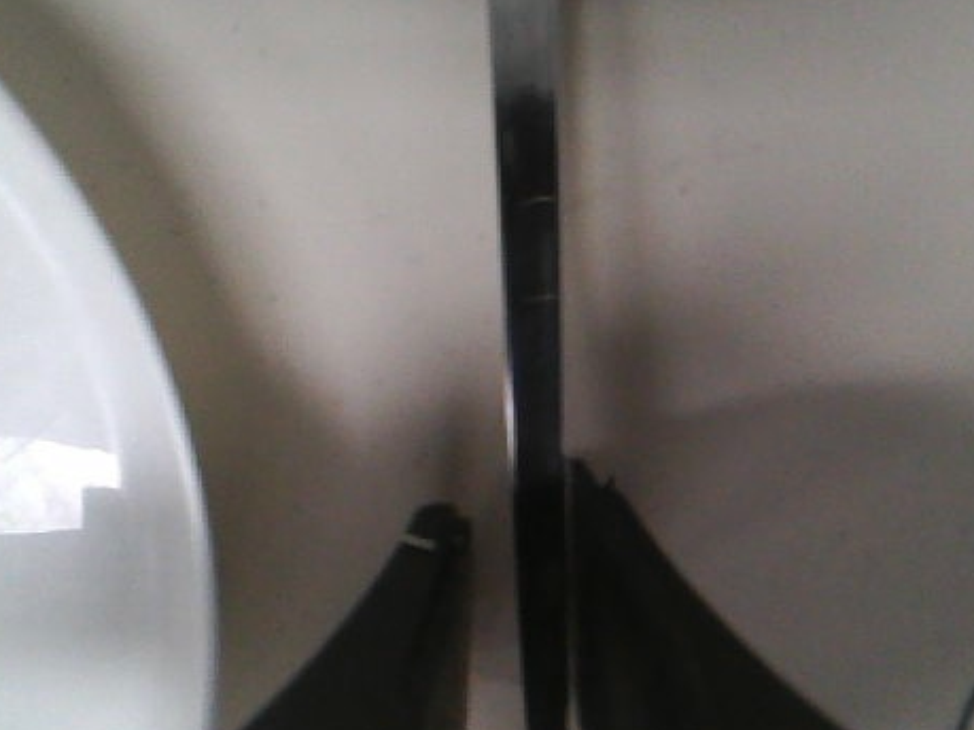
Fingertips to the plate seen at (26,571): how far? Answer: 6.0 cm
